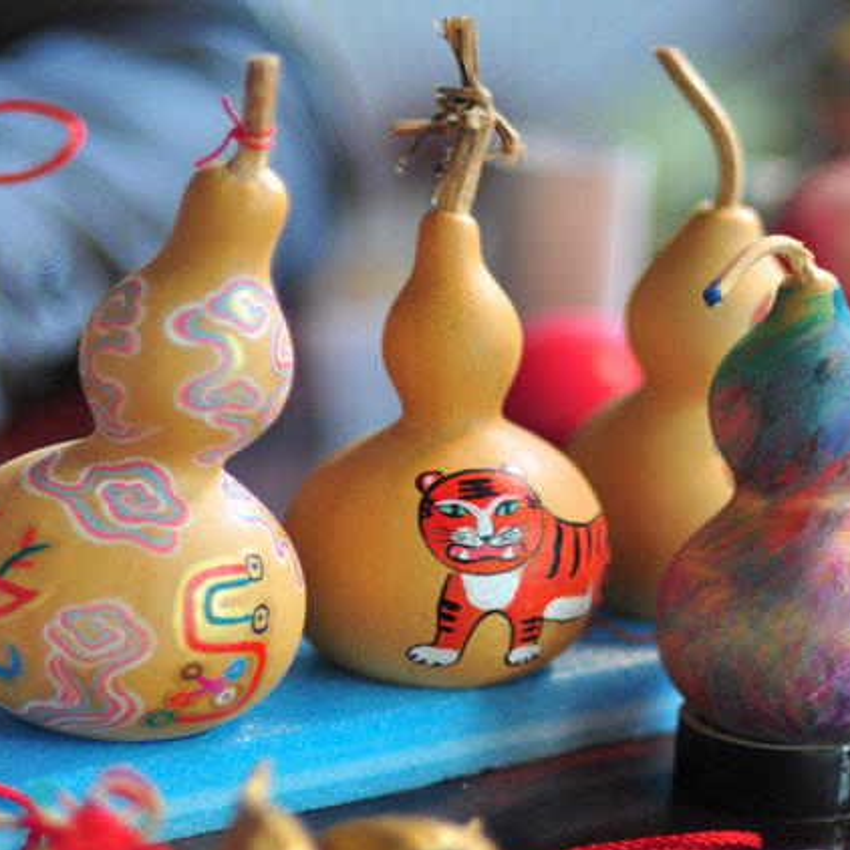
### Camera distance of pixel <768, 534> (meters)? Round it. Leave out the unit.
0.73

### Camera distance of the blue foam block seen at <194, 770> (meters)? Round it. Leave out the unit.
0.73

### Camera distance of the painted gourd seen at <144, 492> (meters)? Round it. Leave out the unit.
0.72

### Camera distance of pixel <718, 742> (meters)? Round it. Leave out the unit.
0.75

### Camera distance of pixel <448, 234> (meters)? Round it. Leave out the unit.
0.75

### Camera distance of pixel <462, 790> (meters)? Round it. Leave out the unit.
0.76

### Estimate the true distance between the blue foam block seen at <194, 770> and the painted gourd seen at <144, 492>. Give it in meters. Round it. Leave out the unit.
0.07

